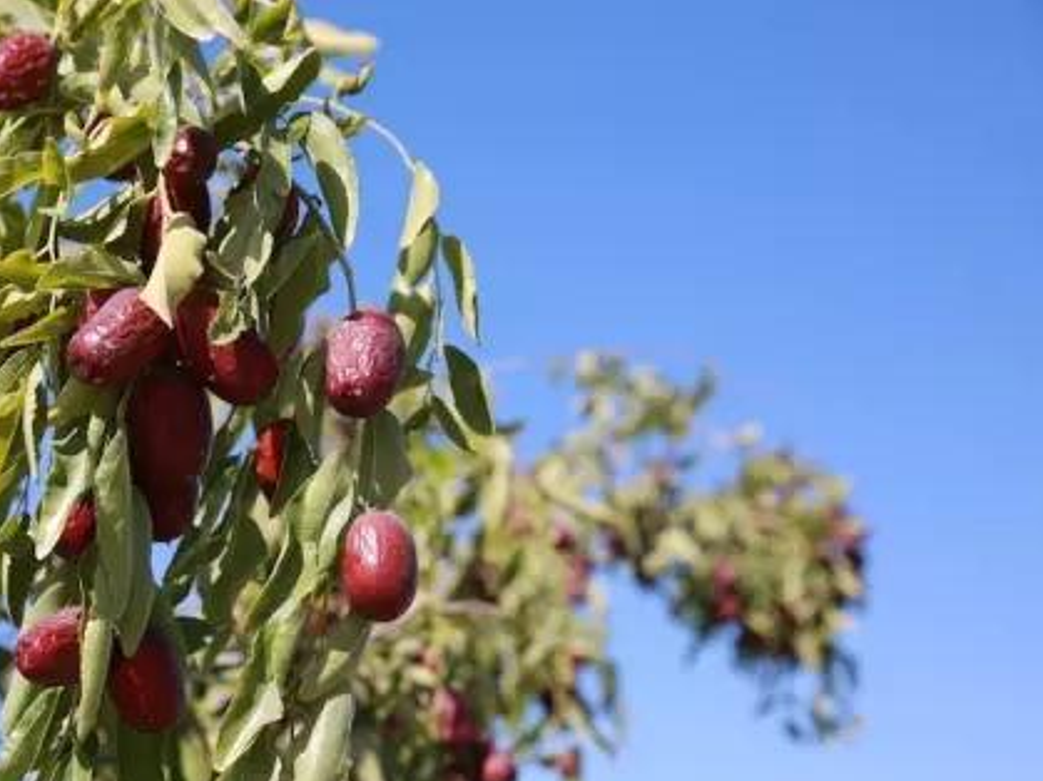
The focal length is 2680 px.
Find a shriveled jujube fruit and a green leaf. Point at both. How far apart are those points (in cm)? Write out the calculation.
Shriveled jujube fruit: pixel (168, 426), depth ≈ 81.4 cm
Green leaf: pixel (115, 531), depth ≈ 78.6 cm
Gap across the image ≈ 3.5 cm
Depth gap = 81.4 − 78.6 = 2.8 cm
Distance = √(gap across the image² + depth gap²) = √(3.5² + 2.8²) = 4.5 cm
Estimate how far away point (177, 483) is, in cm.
82.2
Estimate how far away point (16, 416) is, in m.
0.815
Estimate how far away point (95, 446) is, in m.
0.802
